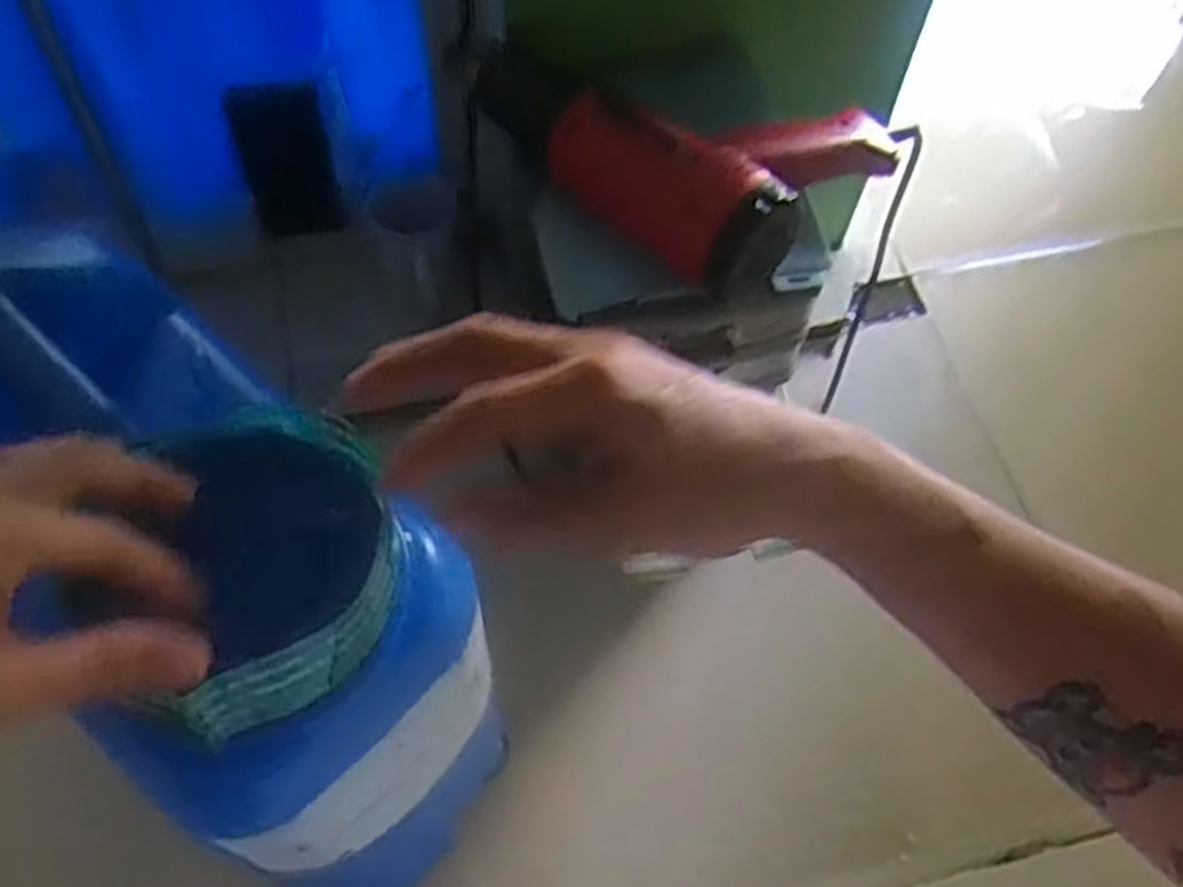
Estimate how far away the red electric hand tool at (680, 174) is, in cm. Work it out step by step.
Opposite edges: (471, 91), (894, 172)
Actual span across the view: about 27.6 cm
Span in the image = sqrt((894 - 471)^2 + (172 - 91)^2) = 431 px
Focal length: about 1030 px
Distance from the camera = focal length * actual span / span in the image = 1030 * 27.6 / 431 = 66.0 cm
